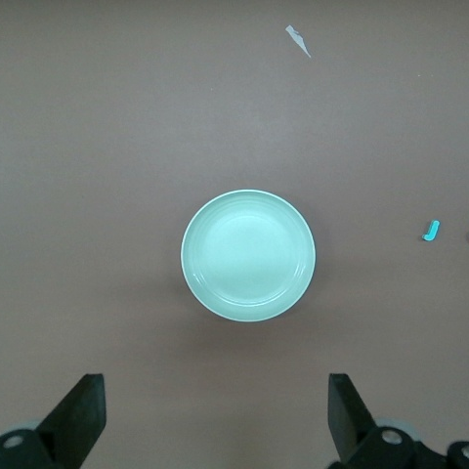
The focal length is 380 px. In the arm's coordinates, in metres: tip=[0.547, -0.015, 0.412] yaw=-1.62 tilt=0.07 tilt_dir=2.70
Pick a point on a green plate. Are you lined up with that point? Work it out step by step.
Green plate: pixel (248, 243)
Going straight down, the gripper lands at: (242, 237)
Error right in the picture: about 0.009 m
Error up in the picture: about -0.010 m
Picture right, in the arm's axes = (cos(yaw), sin(yaw)) = (cos(-1.62), sin(-1.62)) = (-0.049, -0.999)
Picture up, in the arm's axes = (-sin(yaw), cos(yaw)) = (0.999, -0.049)
Move = error right * picture right + error up * picture up = 0.009 * (-0.049, -0.999) + (-0.010) * (0.999, -0.049) = (-0.010, -0.009) m
New position = tip + move = (0.547, -0.015) + (-0.010, -0.009) = (0.537, -0.024) m
Length of the move = sqrt((-0.010)^2 + (-0.009)^2) = 0.013 m
Lined up (within 0.02 m)? 0.013 < 0.02, so yes
